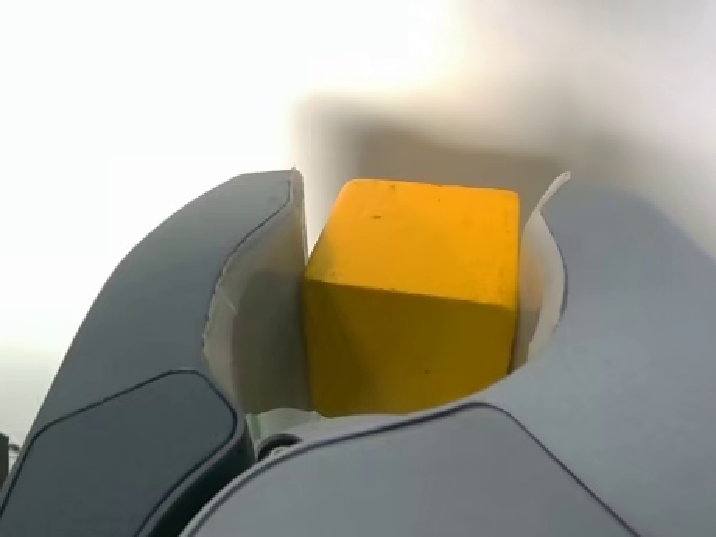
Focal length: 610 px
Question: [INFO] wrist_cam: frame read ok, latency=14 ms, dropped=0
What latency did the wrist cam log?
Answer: 14 ms

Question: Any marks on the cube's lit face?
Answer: a few small dark specks

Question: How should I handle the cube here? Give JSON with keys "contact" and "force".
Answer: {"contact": "two opposite side faces, kept parallel", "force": "moderate, just enough to stop slipping"}

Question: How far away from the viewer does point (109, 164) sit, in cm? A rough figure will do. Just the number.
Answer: 21

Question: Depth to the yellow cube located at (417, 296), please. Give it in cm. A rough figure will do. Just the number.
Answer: 11

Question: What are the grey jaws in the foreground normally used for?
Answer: grasping and holding objects

